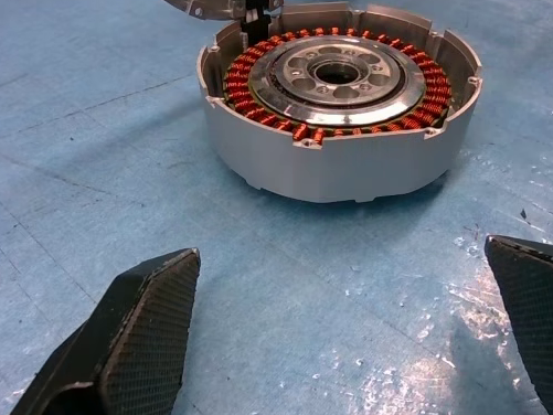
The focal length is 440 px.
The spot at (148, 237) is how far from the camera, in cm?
13.0 centimetres
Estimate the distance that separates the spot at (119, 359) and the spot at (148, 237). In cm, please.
6.7 centimetres
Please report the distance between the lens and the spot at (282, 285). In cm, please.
11.8 centimetres
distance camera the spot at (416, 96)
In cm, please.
13.5 centimetres
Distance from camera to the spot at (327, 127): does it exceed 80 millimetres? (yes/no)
yes
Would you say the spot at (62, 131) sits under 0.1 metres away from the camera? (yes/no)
no
